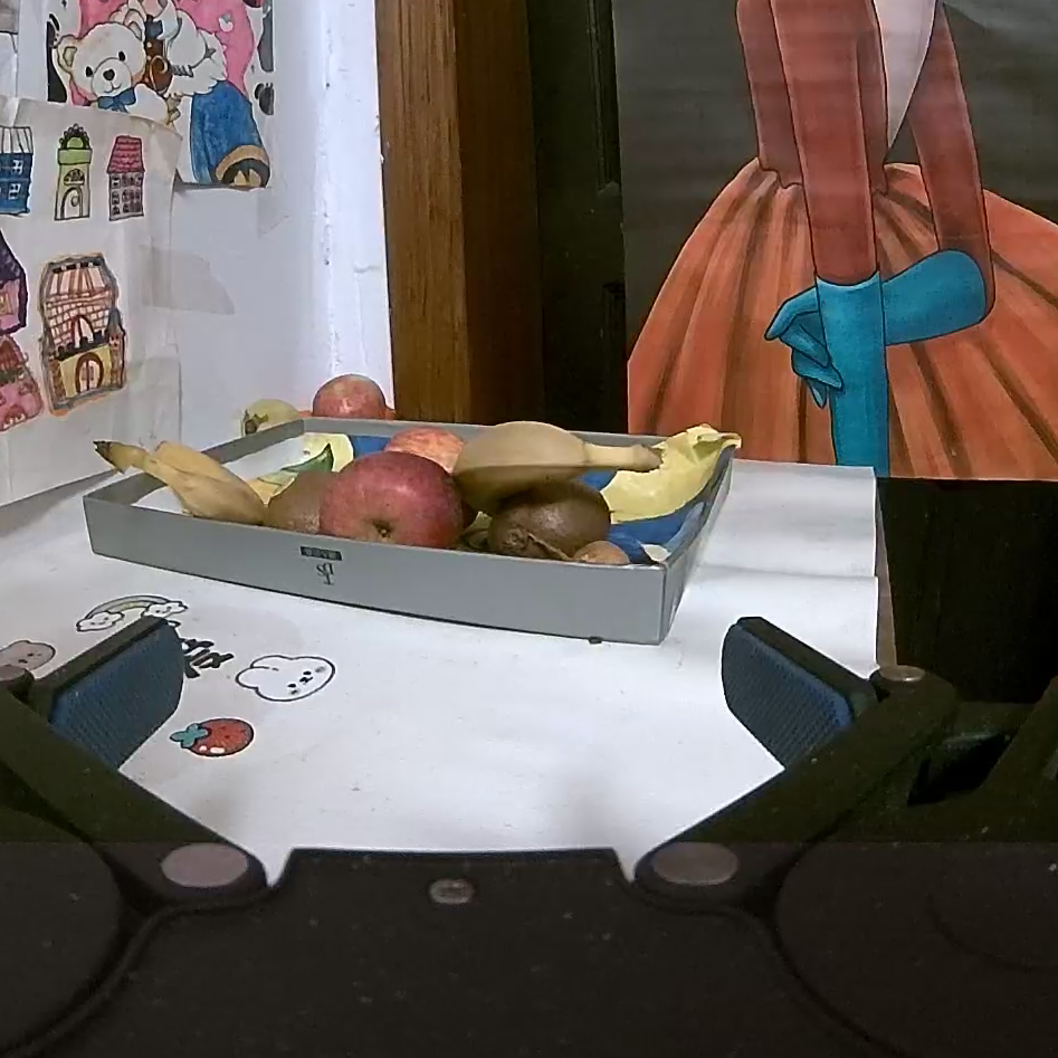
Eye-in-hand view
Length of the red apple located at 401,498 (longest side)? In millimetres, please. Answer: 67 mm
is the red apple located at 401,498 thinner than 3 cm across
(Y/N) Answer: N
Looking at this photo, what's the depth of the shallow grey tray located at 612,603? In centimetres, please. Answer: 34.3 cm
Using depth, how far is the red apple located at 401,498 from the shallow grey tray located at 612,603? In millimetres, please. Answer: 111 mm
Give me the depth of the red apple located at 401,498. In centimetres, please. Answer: 39.0 cm
